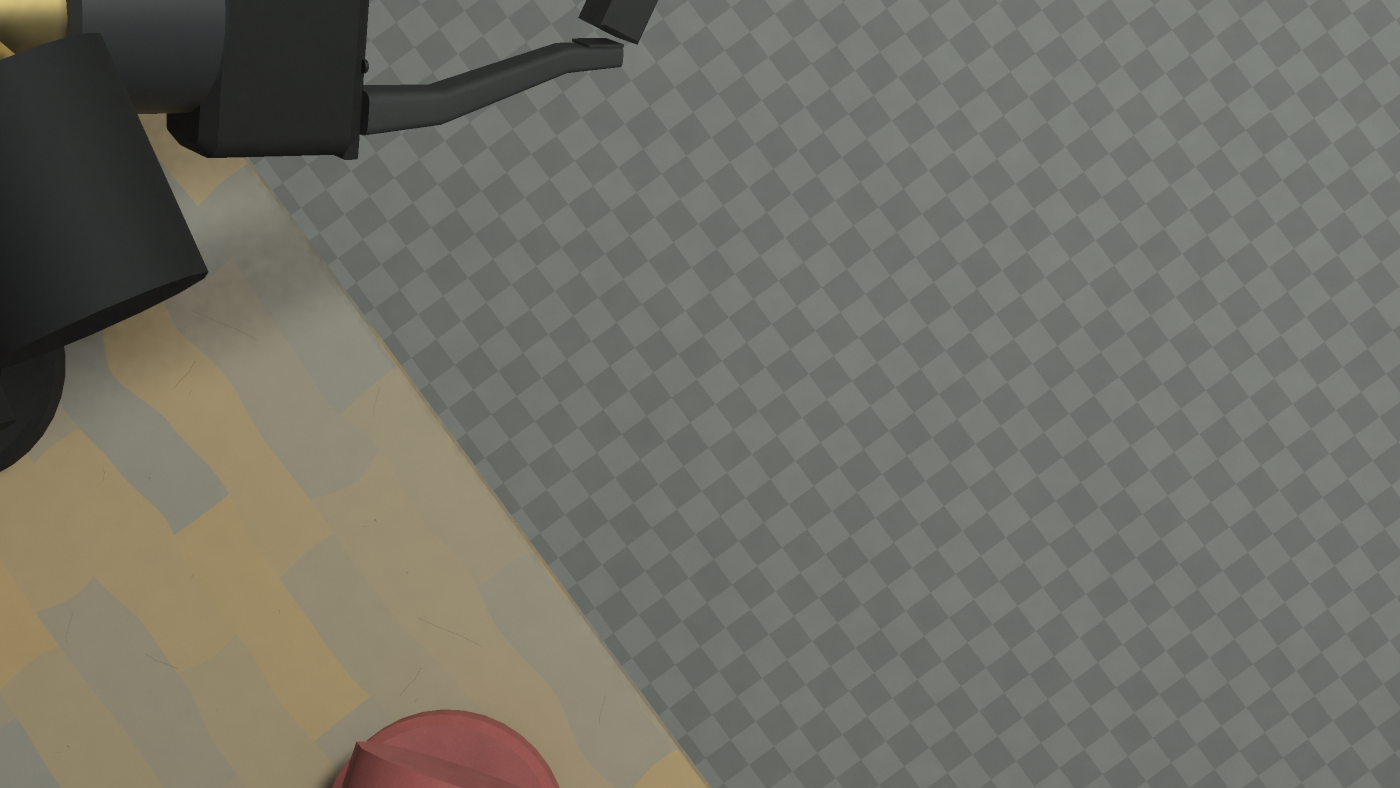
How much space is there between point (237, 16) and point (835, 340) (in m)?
1.16

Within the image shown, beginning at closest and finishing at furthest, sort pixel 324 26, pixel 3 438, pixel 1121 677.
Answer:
pixel 324 26 < pixel 3 438 < pixel 1121 677

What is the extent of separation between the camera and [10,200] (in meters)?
1.23

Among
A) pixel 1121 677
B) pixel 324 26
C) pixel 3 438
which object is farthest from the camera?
pixel 1121 677

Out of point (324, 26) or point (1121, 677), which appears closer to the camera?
point (324, 26)

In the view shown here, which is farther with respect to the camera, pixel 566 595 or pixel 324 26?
pixel 566 595

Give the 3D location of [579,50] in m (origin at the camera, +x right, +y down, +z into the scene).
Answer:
(-0.043, -0.122, 1.453)

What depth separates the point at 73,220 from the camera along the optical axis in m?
1.23

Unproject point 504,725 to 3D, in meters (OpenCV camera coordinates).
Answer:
(-0.079, 0.135, 1.659)

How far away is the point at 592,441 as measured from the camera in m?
2.49

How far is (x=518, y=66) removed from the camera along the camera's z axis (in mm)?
1442

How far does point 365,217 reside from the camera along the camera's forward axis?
2.49m

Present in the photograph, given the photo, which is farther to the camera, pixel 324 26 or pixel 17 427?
pixel 17 427

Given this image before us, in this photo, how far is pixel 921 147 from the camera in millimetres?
2493

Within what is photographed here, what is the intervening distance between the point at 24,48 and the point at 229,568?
39.8 centimetres

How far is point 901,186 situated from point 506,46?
0.840 ft

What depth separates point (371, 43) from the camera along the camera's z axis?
2.49m

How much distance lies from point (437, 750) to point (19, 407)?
0.710ft

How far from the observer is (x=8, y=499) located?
1.67 meters

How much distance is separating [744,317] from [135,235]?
1.27 m

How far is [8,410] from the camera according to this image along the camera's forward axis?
60.24 inches

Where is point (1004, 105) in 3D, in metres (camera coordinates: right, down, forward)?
(0.186, -0.176, 2.493)

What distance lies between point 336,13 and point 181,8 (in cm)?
6.7
